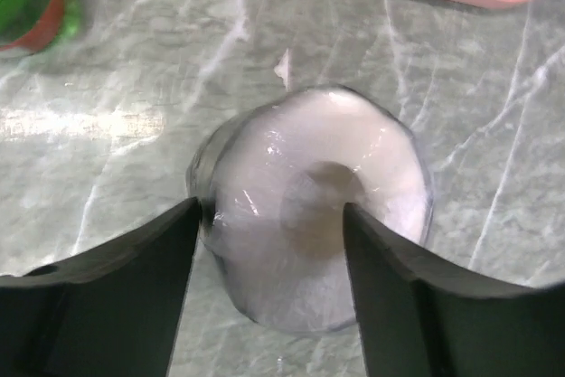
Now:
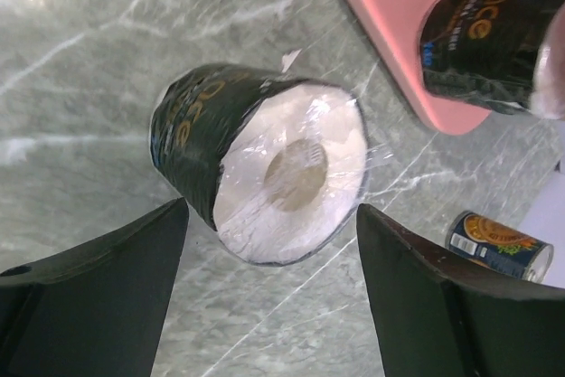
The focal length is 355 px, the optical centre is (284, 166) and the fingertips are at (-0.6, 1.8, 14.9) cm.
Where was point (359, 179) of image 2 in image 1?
[412, 161]
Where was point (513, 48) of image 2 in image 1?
out of view
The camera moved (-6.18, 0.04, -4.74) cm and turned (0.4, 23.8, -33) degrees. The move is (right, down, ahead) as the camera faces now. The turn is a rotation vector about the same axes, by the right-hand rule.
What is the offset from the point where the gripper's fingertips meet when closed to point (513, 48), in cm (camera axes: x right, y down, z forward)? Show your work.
Same point in image 1: out of view, so can't triangulate
Depth ≈ 24.5 cm
Right of the camera ≈ 16.0 cm
Down from the camera ≈ -8.3 cm
Offset = (right, down, depth) - fingertips = (16.0, -8.3, 24.5) - (-0.6, 1.8, 14.9) = (16.6, -10.1, 9.6) cm
Between the fingers? no
